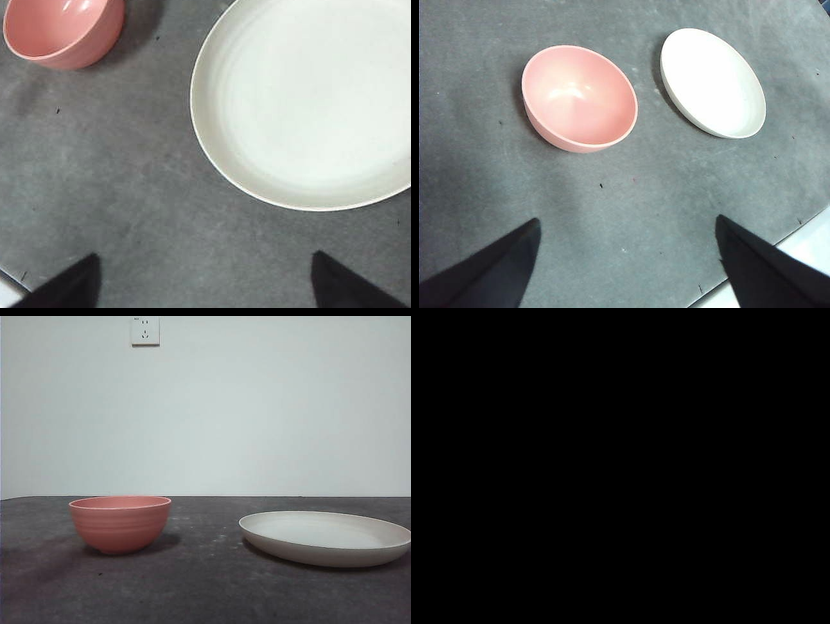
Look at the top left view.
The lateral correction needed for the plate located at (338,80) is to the right.
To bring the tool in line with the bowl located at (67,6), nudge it left.
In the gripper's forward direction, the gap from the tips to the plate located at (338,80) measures twenty-two centimetres.
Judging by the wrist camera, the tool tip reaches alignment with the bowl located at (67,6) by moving up.
